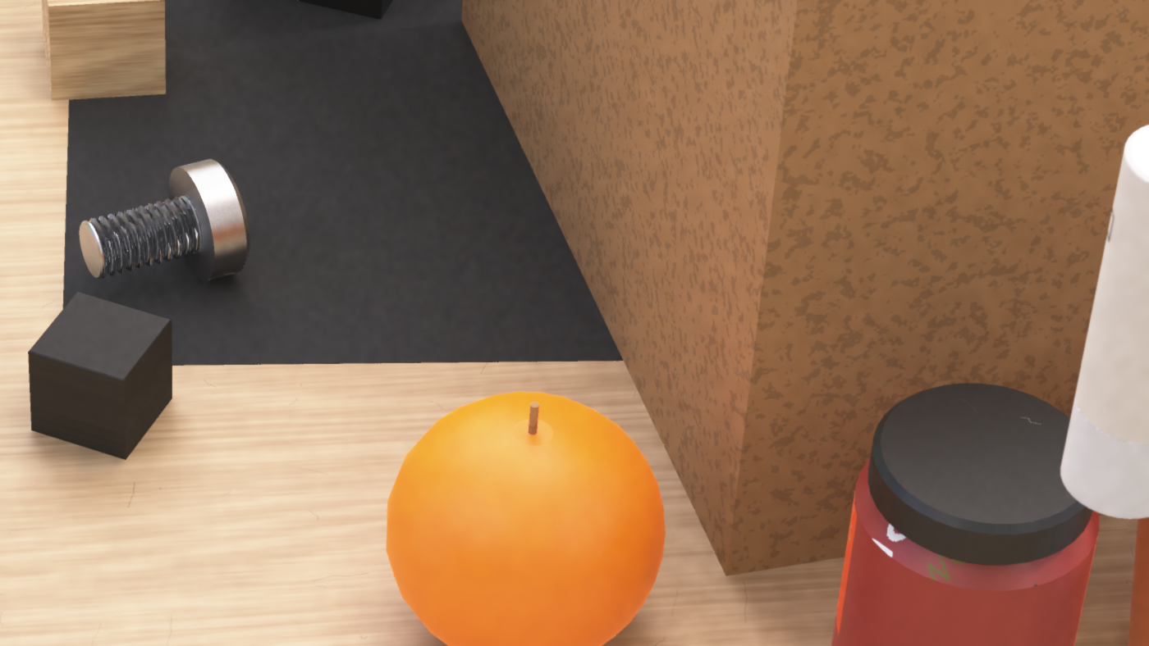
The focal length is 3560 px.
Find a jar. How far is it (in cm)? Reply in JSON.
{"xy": [966, 526], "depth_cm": 94.7}
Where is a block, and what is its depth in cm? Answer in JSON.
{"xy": [100, 375], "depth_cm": 107.4}
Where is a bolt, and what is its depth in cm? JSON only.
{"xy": [175, 228], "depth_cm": 114.3}
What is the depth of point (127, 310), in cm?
109.7
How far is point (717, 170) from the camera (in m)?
1.023
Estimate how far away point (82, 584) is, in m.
1.048
